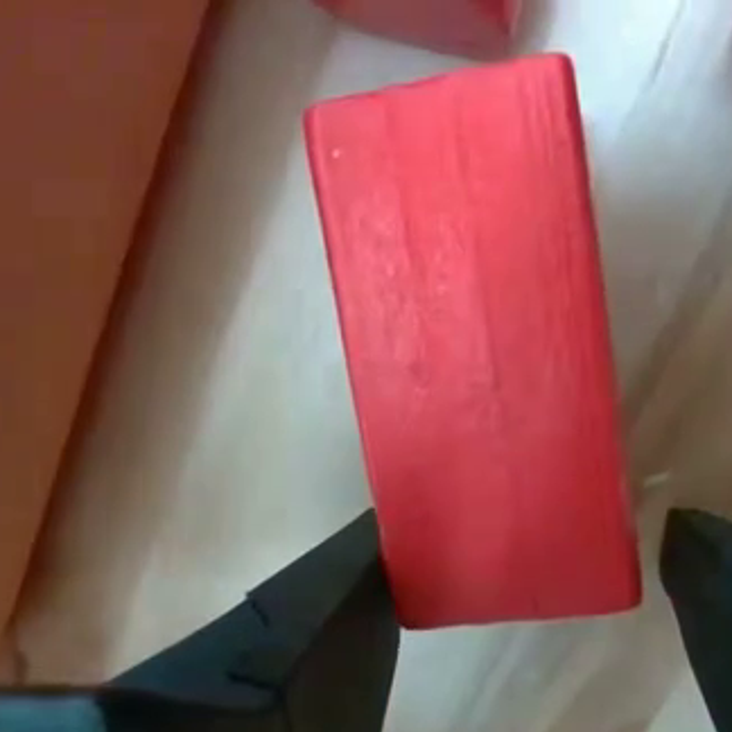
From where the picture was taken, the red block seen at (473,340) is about 0.080 meters away.
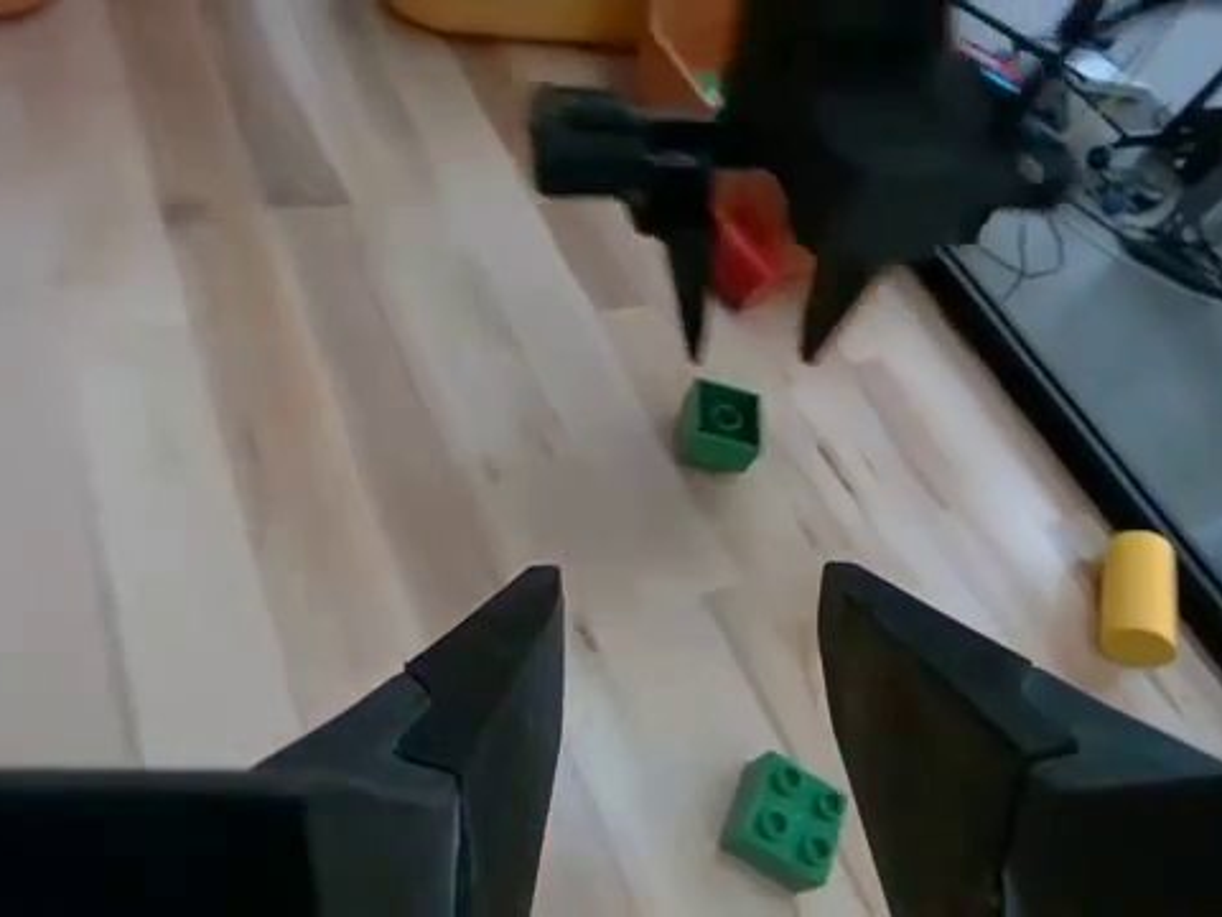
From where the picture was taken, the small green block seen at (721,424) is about 0.367 meters away.
